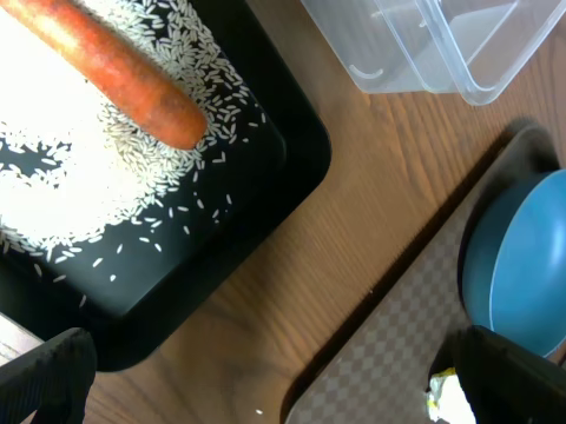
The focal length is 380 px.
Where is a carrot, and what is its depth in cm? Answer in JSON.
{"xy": [127, 78], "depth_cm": 18.6}
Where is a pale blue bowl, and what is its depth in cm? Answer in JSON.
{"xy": [534, 253], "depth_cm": 42.8}
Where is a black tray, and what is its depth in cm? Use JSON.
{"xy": [138, 306], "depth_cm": 23.4}
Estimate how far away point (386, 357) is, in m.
0.346
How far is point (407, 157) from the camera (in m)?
0.324
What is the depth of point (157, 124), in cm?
19.6
